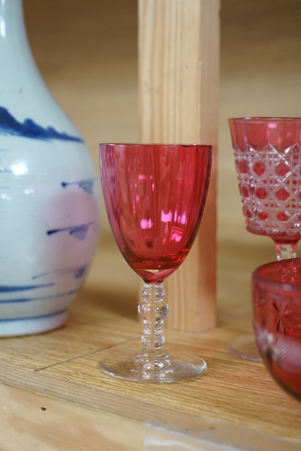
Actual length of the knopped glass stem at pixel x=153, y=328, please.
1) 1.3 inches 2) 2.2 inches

2

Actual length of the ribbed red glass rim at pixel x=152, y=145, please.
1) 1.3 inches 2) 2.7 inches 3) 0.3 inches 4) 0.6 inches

2

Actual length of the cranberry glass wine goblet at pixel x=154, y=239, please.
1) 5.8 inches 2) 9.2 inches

1

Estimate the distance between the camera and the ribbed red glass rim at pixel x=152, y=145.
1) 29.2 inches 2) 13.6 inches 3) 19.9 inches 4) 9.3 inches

3

